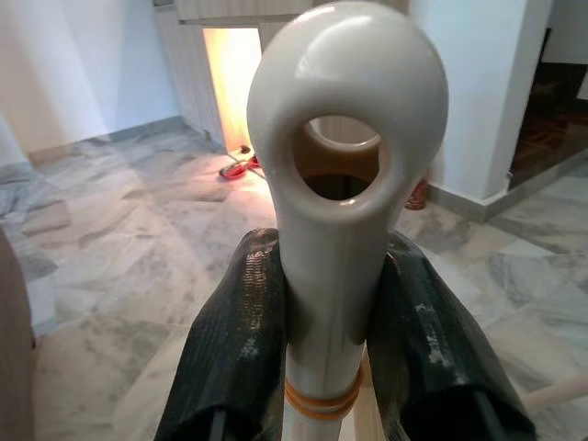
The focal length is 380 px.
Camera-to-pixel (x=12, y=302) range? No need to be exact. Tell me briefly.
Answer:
Relative to the camera, pixel (x=12, y=302) sits at a depth of 34 in.
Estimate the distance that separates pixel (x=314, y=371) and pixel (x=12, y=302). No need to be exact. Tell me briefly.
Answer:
The Euclidean distance from pixel (x=314, y=371) to pixel (x=12, y=302) measures 41 in.
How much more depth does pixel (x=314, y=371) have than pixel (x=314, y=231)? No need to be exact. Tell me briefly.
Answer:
The extra depth of pixel (x=314, y=371) over pixel (x=314, y=231) is 1 in.
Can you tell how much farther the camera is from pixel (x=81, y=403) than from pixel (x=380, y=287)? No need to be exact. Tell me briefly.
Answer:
Pixel (x=81, y=403) is farther from the camera than pixel (x=380, y=287) by 33 in.
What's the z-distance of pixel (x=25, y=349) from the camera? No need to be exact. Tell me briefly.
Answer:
Pixel (x=25, y=349) lies at roughly 35 in from the camera.
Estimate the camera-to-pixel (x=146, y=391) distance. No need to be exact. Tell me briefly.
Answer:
Looking through the camera, pixel (x=146, y=391) is about 37 in away.
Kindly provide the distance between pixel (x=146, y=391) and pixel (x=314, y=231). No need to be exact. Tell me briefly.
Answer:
The 3D distance between pixel (x=146, y=391) and pixel (x=314, y=231) comes to 41 in.
